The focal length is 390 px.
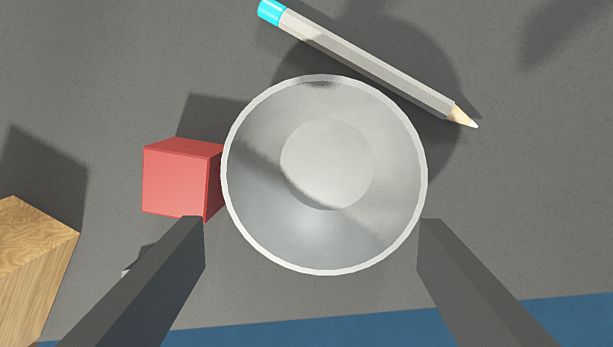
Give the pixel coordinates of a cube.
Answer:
[182,178]

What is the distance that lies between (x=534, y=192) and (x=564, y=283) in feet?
0.191

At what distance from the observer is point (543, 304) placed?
78.1cm

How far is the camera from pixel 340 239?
0.723 ft

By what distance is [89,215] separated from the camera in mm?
260

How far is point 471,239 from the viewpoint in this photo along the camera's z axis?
0.747 feet

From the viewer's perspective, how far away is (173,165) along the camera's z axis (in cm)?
20.3

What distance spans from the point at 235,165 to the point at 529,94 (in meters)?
0.159

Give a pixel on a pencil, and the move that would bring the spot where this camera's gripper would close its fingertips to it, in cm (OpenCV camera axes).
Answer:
[362,61], offset (2.8, -8.2, 6.5)

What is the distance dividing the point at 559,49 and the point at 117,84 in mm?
245

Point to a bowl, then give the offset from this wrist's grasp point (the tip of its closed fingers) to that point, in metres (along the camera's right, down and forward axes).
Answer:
[324, 174], offset (0.009, -0.024, 0.088)

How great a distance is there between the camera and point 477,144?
0.214 metres

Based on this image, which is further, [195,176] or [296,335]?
[296,335]

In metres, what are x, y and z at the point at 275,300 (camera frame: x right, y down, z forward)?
(-0.021, 0.083, 0.255)

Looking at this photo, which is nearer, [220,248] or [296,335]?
[220,248]

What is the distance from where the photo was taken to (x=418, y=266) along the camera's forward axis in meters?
0.137

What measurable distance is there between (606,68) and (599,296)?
777 millimetres

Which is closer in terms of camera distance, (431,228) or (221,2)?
(431,228)

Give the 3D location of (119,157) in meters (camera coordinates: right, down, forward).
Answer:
(-0.118, -0.010, 0.246)

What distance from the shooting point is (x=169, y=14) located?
221mm
